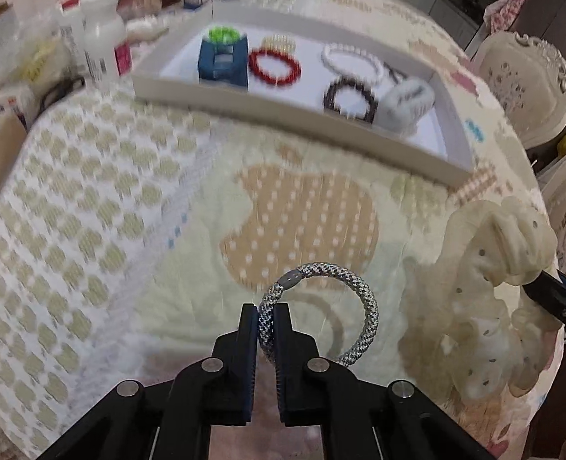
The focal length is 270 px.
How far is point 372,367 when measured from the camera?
158 mm

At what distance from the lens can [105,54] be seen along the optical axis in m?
0.188

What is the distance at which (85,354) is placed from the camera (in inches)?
4.94

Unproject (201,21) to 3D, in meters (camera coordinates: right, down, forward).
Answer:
(-0.102, -0.282, 0.276)

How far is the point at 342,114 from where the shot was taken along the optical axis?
0.243m

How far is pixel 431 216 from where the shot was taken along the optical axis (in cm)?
22.0

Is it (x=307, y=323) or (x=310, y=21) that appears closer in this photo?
(x=307, y=323)

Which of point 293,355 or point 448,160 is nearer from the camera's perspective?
point 293,355

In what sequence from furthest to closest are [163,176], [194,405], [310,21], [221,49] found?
1. [310,21]
2. [221,49]
3. [163,176]
4. [194,405]

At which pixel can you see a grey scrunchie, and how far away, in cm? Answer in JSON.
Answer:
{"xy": [406, 106], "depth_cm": 21.2}

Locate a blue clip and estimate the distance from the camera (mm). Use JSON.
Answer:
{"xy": [222, 63], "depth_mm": 235}

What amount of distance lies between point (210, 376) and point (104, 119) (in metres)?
0.234

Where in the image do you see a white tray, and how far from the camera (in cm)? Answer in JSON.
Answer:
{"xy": [311, 117], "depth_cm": 20.7}

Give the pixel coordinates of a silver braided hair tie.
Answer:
[360, 294]

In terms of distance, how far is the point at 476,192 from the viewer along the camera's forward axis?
252 mm

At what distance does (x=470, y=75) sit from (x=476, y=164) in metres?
0.352

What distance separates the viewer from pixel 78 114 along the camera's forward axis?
7.19 inches

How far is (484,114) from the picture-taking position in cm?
35.5

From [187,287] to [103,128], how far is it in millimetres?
162

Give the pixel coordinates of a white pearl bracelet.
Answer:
[351, 59]

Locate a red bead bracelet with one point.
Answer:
(275, 68)

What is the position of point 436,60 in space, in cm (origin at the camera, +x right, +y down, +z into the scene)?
(30.8, -33.6, 40.1)

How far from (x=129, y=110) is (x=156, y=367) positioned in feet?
0.708
